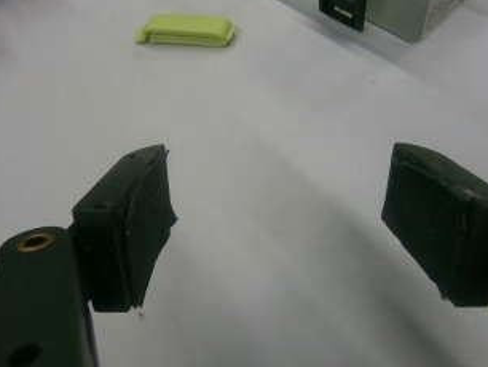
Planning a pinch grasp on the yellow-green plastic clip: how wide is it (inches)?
0.6 inches
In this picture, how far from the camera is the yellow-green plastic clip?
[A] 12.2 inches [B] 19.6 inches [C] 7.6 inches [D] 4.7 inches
C
